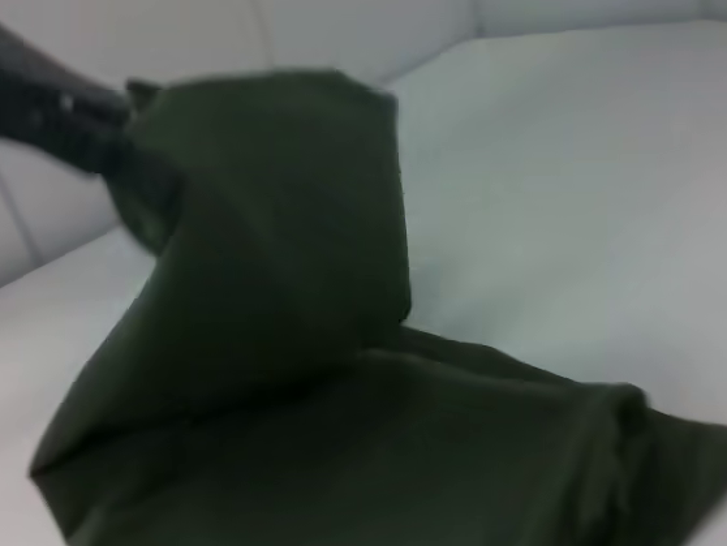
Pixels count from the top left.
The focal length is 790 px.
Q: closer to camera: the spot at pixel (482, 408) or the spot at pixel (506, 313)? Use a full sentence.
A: Looking at the spot at pixel (482, 408) and the spot at pixel (506, 313), what sits nearer the lens is the spot at pixel (482, 408).
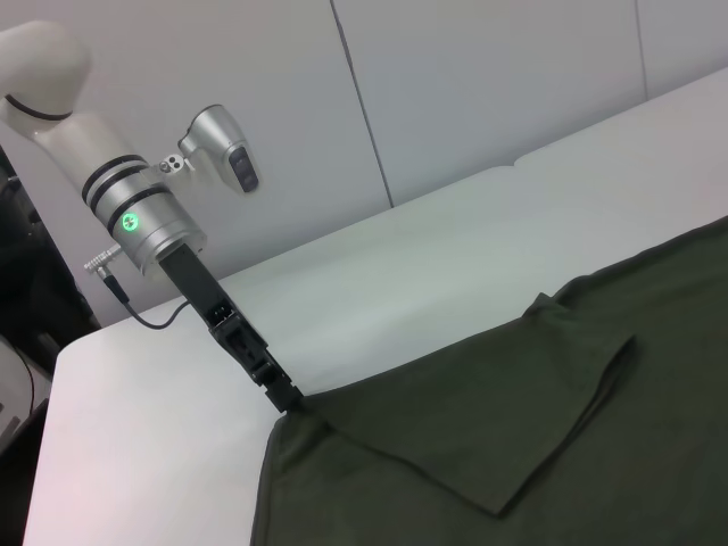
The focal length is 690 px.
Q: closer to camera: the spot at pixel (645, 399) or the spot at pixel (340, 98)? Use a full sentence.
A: Looking at the spot at pixel (645, 399) and the spot at pixel (340, 98), what sits nearer the lens is the spot at pixel (645, 399).
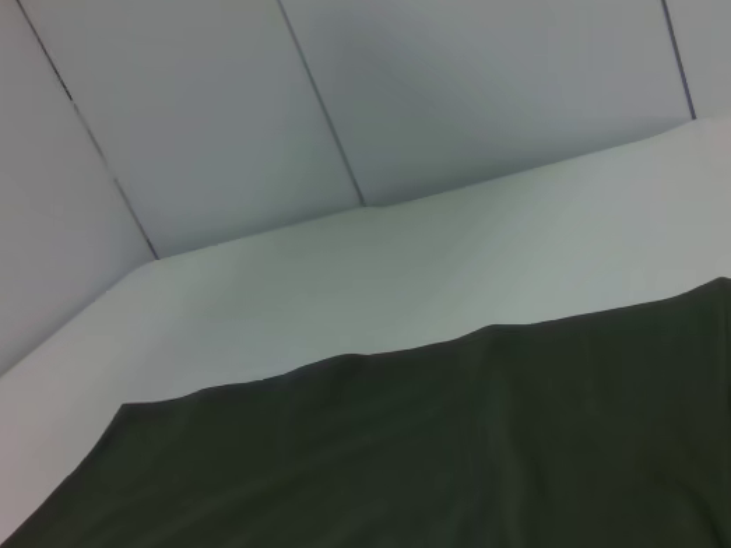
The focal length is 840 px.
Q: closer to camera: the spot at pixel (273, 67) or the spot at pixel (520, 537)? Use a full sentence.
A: Looking at the spot at pixel (273, 67) and the spot at pixel (520, 537), what sits nearer the lens is the spot at pixel (520, 537).
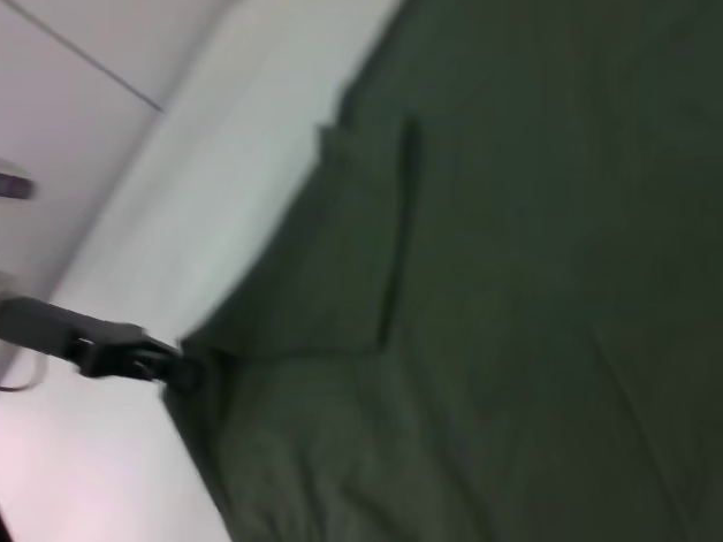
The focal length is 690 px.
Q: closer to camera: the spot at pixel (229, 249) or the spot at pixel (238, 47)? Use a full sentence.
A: Looking at the spot at pixel (229, 249) and the spot at pixel (238, 47), what sits nearer the lens is the spot at pixel (229, 249).
